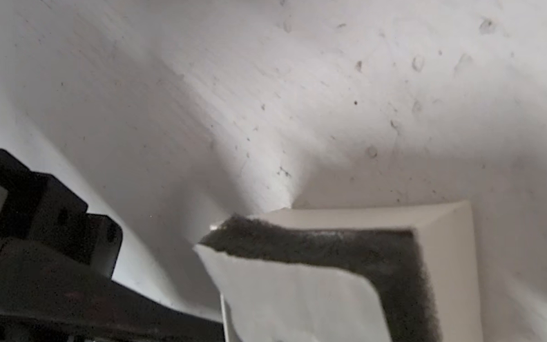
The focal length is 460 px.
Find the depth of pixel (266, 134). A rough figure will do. 17 centimetres
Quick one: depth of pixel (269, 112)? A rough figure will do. 17 centimetres
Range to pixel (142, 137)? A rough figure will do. 22 centimetres
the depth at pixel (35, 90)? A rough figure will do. 29 centimetres
